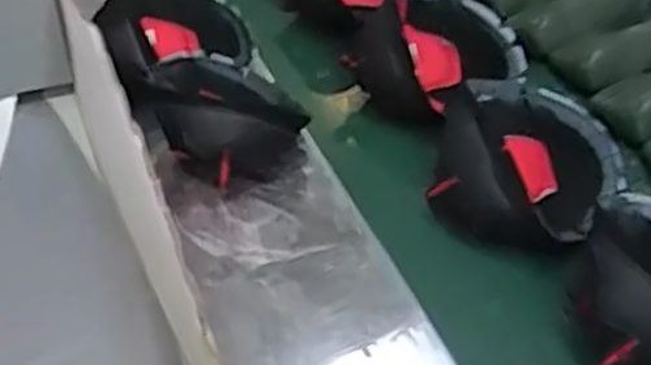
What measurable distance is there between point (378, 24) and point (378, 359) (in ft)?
1.35

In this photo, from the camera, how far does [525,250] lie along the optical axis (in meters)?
0.71

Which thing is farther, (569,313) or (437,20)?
(437,20)

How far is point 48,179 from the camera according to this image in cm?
73.1

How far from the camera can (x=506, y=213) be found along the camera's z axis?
2.365 feet

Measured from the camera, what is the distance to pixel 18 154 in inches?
29.44

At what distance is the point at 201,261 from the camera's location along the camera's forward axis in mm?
676

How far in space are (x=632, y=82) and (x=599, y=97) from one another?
37 mm

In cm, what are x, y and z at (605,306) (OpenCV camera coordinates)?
(20.6, 9.1, 60.3)

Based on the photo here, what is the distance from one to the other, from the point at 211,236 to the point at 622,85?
47.7 cm

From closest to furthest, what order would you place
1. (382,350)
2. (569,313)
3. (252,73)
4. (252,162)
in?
1. (382,350)
2. (569,313)
3. (252,162)
4. (252,73)

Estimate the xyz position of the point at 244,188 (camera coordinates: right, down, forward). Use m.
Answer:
(-0.073, 0.005, 0.735)

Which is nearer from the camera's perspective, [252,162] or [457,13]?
[252,162]

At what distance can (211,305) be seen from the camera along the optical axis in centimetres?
62.8

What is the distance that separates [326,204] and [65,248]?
228 millimetres

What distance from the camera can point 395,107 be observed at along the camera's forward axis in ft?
2.82

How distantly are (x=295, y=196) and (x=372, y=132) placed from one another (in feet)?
0.45

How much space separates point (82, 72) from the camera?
72.1cm

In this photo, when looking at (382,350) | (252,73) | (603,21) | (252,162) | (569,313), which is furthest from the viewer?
(603,21)

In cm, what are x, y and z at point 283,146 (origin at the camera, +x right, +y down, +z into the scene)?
(-3.8, -3.3, 74.5)

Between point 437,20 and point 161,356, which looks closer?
point 161,356

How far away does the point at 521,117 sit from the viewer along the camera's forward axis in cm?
77.1

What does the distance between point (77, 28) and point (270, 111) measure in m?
0.19
